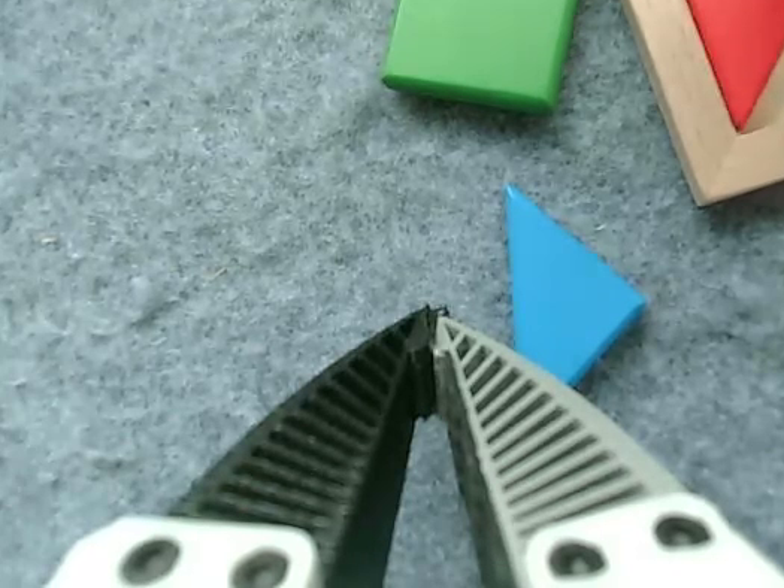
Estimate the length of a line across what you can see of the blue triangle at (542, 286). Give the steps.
Physical size ≈ 2.0 cm
Opposite edges: (513, 322), (580, 241)
Size in pixels = √((580 − 513)² + (322 − 241)²) = 105 px
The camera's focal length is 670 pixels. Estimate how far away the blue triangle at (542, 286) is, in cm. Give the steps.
Distance = focal length × physical size / size in pixels = 670 × 2.0 / 105 = 12.8 cm
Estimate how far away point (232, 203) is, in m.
0.15
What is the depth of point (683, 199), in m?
0.13
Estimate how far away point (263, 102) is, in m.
0.15
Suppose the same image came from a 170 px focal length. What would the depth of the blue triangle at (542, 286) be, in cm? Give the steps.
Distance = focal length × physical size / size in pixels = 170 × 2.0 / 105 = 3.2 cm
